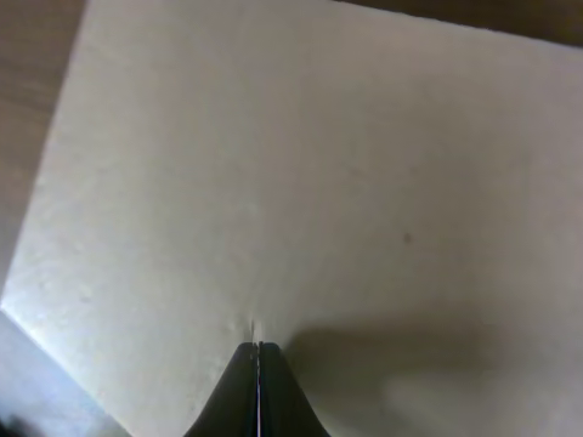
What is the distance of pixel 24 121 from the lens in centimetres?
32.0

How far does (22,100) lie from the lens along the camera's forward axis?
0.319 metres

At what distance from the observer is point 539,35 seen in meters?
0.164

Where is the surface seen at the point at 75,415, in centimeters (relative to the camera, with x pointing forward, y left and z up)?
(31.9, 18.3, -16.8)

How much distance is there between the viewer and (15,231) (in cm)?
33.7

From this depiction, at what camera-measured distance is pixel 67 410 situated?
1.061 ft

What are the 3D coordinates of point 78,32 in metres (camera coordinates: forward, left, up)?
(0.282, 0.161, 0.140)

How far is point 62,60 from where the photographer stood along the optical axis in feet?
0.960

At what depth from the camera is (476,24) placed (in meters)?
0.173

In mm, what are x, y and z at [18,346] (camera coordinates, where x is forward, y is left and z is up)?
(350, 258, -121)

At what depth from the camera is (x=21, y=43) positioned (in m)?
0.315

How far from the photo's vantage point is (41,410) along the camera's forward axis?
341 mm
